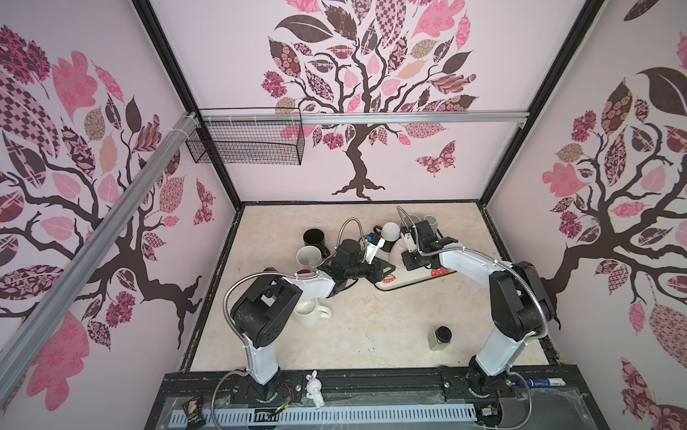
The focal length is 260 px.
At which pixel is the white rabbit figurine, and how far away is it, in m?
(314, 384), 0.736 m
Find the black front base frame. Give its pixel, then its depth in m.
(529, 397), 0.730 m
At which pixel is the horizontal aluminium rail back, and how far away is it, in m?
(351, 117), 0.945 m
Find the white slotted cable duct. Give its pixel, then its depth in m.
(461, 412), 0.721 m
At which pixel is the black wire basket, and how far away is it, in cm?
(234, 135), 96.2 cm
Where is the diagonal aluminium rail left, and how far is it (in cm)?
(189, 123), 84.5 cm
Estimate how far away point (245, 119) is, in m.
0.919
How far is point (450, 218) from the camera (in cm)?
118.5
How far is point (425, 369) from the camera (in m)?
0.791
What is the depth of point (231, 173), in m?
1.125
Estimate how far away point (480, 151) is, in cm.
112.1
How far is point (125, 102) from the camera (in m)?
0.645
